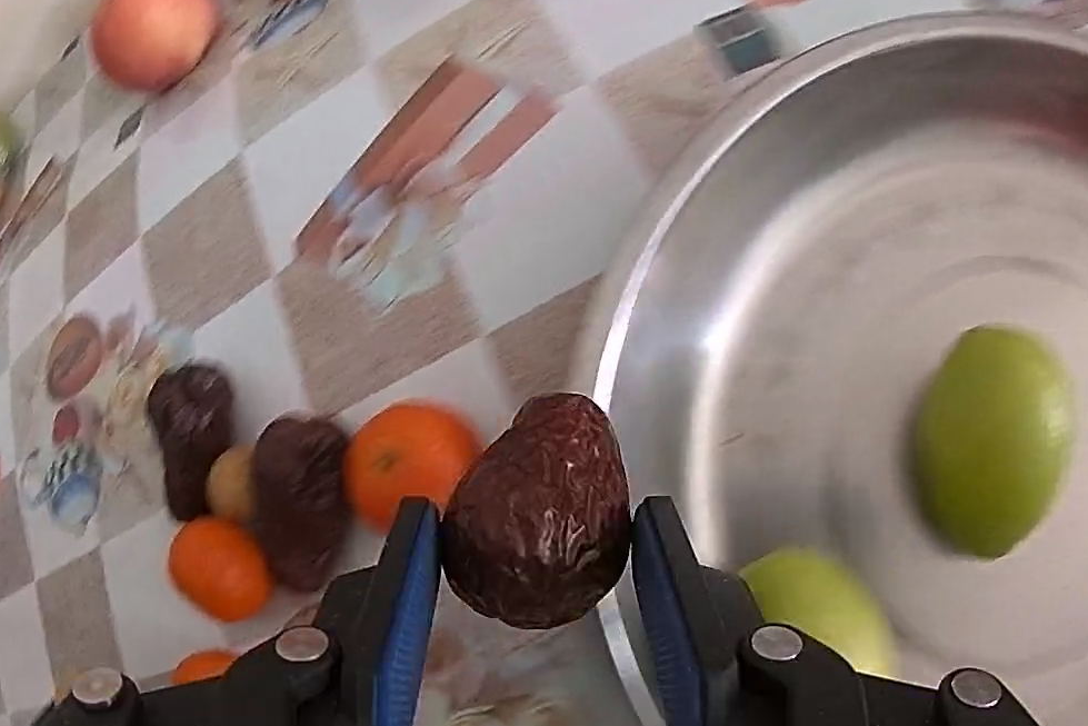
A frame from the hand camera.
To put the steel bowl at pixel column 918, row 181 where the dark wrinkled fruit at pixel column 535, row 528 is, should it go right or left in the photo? left
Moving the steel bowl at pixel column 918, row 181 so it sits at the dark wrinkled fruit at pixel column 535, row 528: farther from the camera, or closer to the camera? closer
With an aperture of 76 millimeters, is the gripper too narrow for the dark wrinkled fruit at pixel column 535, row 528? no
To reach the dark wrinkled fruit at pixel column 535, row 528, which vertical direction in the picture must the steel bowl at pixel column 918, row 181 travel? down
